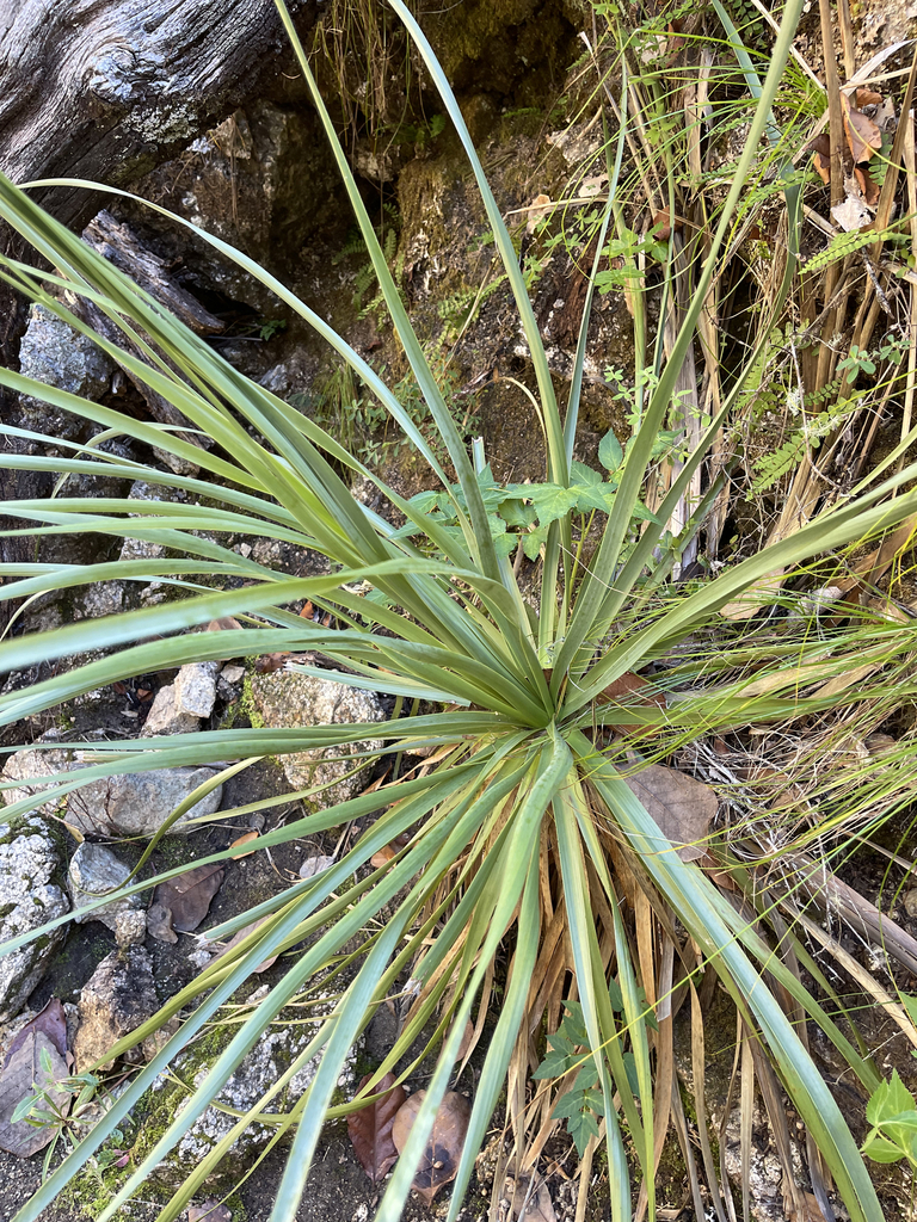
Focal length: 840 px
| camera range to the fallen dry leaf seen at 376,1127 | 59.8 cm. |
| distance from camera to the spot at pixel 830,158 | 54.3 cm. |
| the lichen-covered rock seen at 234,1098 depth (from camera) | 61.5 cm. |
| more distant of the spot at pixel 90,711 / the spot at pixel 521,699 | The spot at pixel 90,711. |
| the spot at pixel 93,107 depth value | 72.7 cm. |
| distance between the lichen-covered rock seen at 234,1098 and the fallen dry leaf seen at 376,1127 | 10.9 cm. |
